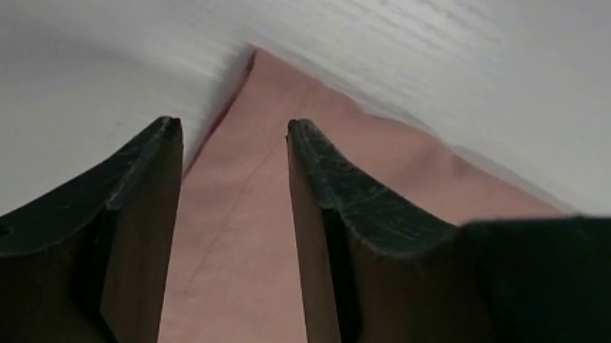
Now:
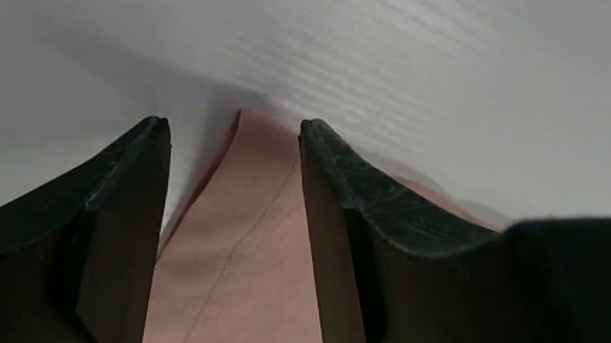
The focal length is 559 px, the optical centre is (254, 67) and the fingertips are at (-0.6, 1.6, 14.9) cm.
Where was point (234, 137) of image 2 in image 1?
[249, 75]
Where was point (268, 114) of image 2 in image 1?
[281, 56]
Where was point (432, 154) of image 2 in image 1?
[427, 101]
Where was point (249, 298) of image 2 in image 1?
[259, 230]
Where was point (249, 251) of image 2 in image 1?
[263, 182]
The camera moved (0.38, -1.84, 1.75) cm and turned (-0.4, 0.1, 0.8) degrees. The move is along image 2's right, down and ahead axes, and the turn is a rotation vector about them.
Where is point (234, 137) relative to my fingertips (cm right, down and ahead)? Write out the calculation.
Match in image 1: (249, 75)
Lens distortion: small
Without the rotation = (249, 75) rotated by (0.4, -0.1, -0.8) degrees = (248, 71)
Disparity in y = 71 - 137 = -66 px
Pixels from centre = 71 - 67 = 4 px
Depth = (focal length · move down - pixels from centre · move ahead) / disparity = (559 · (-1.84) - 4 · 1.75) / (-66) = (-1028.56 - 7) / (-66) = -1035.56 / (-66) = 15.7 cm
Right of the camera = (x - centre x) · depth / focal length = (234 - 254) · 15.7 / 559 = -0.6 cm
Down from the camera = (y - centre y) · depth / focal length = (137 - 67) · 15.7 / 559 = 2.0 cm
From the fingertips = (right, down, depth) - fingertips = (-0.6, 2.0, 15.7) - (-0.6, 1.6, 14.9) = (0.0, 0.4, 0.8) cm
Between the fingers? yes
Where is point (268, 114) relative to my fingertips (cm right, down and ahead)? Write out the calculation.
Match in image 1: (281, 56)
Lens distortion: small
Without the rotation = (281, 56) rotated by (0.4, -0.1, -0.8) degrees = (280, 52)
Disparity in y = 52 - 114 = -62 px
Pixels from centre = 52 - 67 = -15 px
Depth = (focal length · move down - pixels from centre · move ahead) / disparity = (559 · (-1.84) - (-15) · 1.75) / (-62) = (-1028.56 - (-26.25)) / (-62) = -1002.31 / (-62) = 16.2 cm
Right of the camera = (x - centre x) · depth / focal length = (268 - 254) · 16.2 / 559 = 0.4 cm
Down from the camera = (y - centre y) · depth / focal length = (114 - 67) · 16.2 / 559 = 1.4 cm
From the fingertips = (right, down, depth) - fingertips = (0.4, 1.4, 16.2) - (-0.6, 1.6, 14.9) = (1.0, -0.2, 1.3) cm
Between the fingers? maybe
